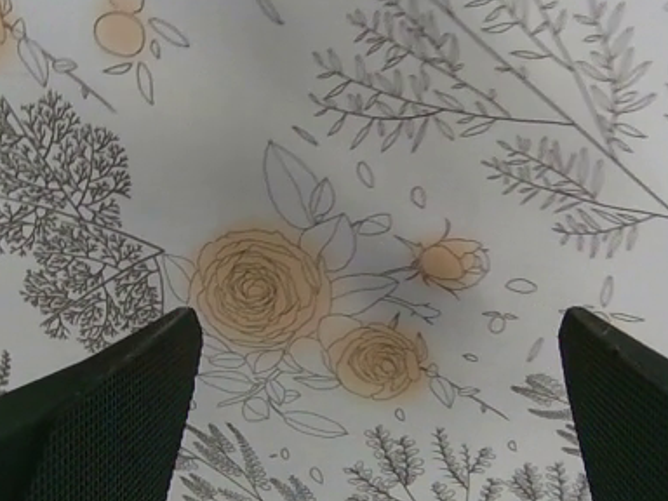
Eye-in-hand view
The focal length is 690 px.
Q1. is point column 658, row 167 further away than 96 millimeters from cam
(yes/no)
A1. Yes

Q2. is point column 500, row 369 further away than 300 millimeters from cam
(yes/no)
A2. No

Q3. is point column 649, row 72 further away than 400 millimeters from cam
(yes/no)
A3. No

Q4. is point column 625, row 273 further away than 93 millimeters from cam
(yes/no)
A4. Yes

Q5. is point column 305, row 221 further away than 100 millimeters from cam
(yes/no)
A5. Yes

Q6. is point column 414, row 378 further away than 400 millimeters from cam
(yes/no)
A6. No

